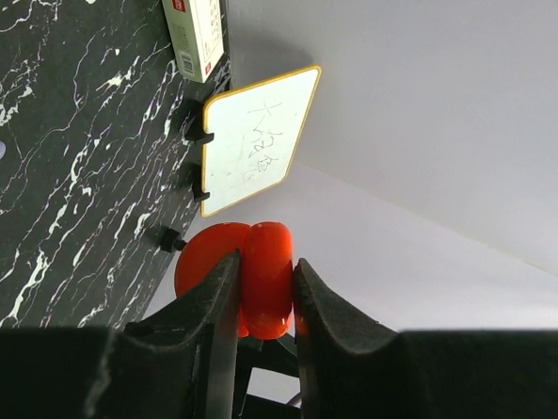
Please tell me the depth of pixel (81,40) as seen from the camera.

0.270 m from the camera.

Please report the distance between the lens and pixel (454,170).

Close to 0.677 m.

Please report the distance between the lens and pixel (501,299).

The depth is 0.804 m.

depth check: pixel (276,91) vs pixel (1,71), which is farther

Pixel (276,91) is the farther one.

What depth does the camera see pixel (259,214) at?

The depth is 0.828 m.

